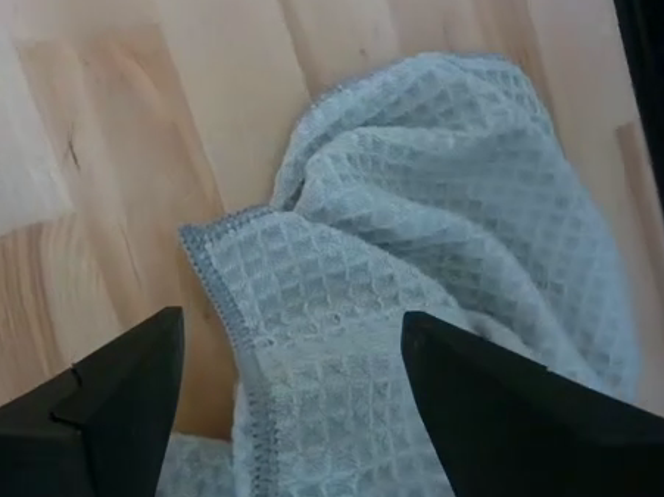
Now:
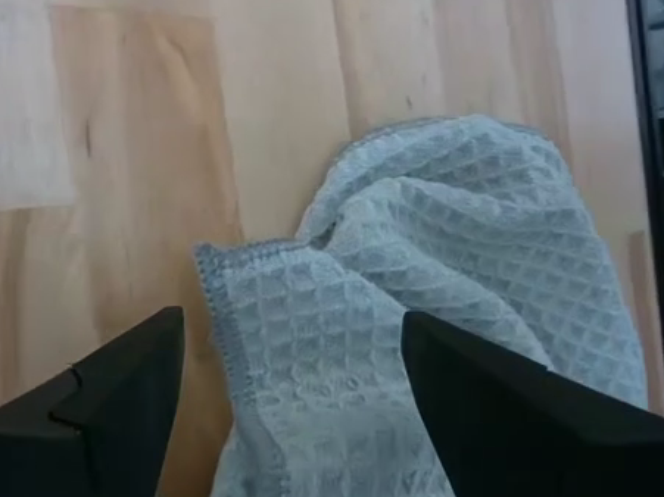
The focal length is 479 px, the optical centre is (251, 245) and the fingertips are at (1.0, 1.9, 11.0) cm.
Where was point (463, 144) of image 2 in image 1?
[410, 87]
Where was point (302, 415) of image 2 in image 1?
[292, 351]
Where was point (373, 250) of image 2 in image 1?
[335, 202]
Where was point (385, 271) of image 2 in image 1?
[352, 217]
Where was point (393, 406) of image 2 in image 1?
[370, 332]
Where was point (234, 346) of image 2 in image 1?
[228, 305]
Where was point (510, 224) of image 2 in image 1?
[466, 151]
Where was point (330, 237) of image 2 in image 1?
[299, 196]
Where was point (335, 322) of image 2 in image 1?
[310, 270]
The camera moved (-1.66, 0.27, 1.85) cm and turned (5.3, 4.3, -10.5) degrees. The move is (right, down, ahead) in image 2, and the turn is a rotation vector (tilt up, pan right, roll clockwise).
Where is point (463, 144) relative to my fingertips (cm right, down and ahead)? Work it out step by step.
Match in image 1: (410, 87)
Lens distortion: small
With the camera's turn undone = (410, 87) rotated by (-5.3, -4.3, 10.5) degrees = (389, 164)
Shift in x = 389 - 463 = -74 px
Pixels from centre = 389 - 251 = 138 px
Depth = (focal length * move right - pixels from centre * move ahead) / shift = (479 * (-1.66) - 138 * 1.85) / (-74) = (-795.14 - 255.3) / (-74) = -1050.44 / (-74) = 14.2 cm
Right of the camera = (x - centre x) * depth / focal length = (463 - 251) * 14.2 / 479 = 6.3 cm
Down from the camera = (y - centre y) * depth / focal length = (144 - 245) * 14.2 / 479 = -3.0 cm
From the fingertips = (right, down, depth) - fingertips = (6.3, -3.0, 14.2) - (1.0, 1.9, 11.0) = (5.3, -4.9, 3.2) cm
Would the fingertips close on that exact spot? no
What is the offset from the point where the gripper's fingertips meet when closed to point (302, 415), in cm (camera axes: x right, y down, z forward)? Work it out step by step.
Match in image 1: (292, 351)
Lens distortion: small
With the camera's turn undone = (292, 351) rotated by (-5.3, -4.3, 10.5) degrees = (232, 401)
Shift in x = 232 - 302 = -70 px
Pixels from centre = 232 - 251 = -19 px
Depth = (focal length * move right - pixels from centre * move ahead) / shift = (479 * (-1.66) - (-19) * 1.85) / (-70) = (-795.14 - (-35.15)) / (-70) = -759.99 / (-70) = 10.9 cm
Right of the camera = (x - centre x) * depth / focal length = (302 - 251) * 10.9 / 479 = 1.2 cm
Down from the camera = (y - centre y) * depth / focal length = (415 - 245) * 10.9 / 479 = 3.9 cm
From the fingertips = (right, down, depth) - fingertips = (1.2, 3.9, 10.9) - (1.0, 1.9, 11.0) = (0.2, 2.0, -0.1) cm
Would the fingertips close on that exact spot? no
